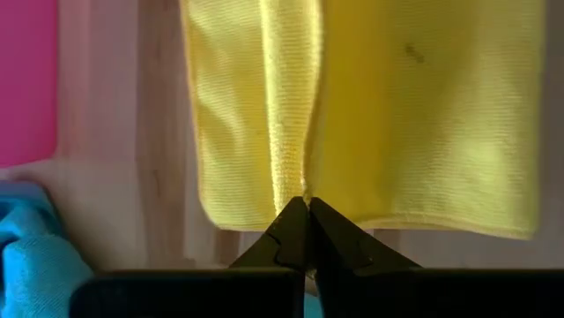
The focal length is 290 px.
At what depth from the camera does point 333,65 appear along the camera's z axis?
15.1cm

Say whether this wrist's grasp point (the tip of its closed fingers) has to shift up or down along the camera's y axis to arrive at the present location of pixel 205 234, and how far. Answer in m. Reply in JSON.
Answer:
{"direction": "down", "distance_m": 0.033}

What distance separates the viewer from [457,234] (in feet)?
0.535

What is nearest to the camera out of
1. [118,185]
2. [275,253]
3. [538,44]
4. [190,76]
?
[275,253]

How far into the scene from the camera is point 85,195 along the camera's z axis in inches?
8.87

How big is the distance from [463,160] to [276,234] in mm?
125

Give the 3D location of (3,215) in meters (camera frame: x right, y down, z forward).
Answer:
(-0.224, 0.042, 0.225)

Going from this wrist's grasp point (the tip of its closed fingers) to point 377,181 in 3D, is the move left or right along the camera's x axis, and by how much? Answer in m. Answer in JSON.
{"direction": "right", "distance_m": 0.043}

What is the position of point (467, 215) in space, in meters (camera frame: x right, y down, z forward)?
(0.098, 0.029, 0.151)

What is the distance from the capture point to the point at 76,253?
0.727 ft

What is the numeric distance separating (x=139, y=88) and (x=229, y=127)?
82 mm

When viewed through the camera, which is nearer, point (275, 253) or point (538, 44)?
point (275, 253)

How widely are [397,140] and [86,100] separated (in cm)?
22.5

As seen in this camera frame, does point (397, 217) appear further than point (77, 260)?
No

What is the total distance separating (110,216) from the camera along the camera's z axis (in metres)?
0.221

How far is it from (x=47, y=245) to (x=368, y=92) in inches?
9.92

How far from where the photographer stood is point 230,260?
200 millimetres

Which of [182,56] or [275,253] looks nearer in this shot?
[275,253]

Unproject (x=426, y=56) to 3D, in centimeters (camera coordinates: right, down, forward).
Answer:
(7.6, -5.7, 15.2)

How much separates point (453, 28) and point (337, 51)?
60mm

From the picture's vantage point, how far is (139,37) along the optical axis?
20.1 cm

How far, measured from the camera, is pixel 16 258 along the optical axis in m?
0.211

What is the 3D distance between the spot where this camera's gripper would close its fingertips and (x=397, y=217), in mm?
75

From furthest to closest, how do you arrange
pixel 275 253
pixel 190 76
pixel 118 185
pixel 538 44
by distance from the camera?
pixel 118 185
pixel 190 76
pixel 538 44
pixel 275 253

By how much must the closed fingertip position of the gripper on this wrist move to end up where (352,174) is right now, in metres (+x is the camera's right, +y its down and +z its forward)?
(0.028, -0.012, 0.050)

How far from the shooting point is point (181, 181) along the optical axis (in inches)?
8.00

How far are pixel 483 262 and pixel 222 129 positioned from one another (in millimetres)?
172
